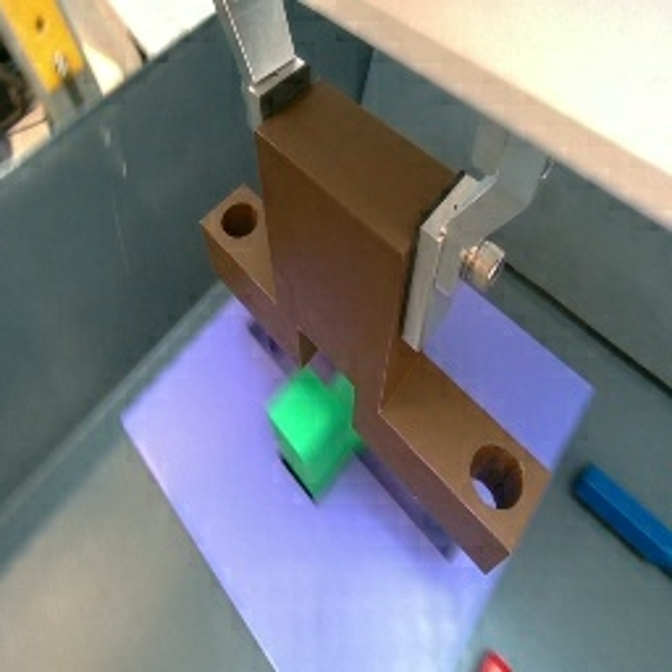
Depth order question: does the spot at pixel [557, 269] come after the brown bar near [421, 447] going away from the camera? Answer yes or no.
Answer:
yes
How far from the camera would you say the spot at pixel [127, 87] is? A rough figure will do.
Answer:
286 millimetres
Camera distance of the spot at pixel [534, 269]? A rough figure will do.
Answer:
360 millimetres
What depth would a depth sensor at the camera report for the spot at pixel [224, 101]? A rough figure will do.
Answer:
338 millimetres
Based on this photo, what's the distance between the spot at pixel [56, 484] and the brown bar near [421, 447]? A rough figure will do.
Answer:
305 millimetres
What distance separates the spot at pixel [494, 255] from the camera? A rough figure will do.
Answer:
109 millimetres
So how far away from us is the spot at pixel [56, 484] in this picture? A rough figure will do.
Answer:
323 millimetres
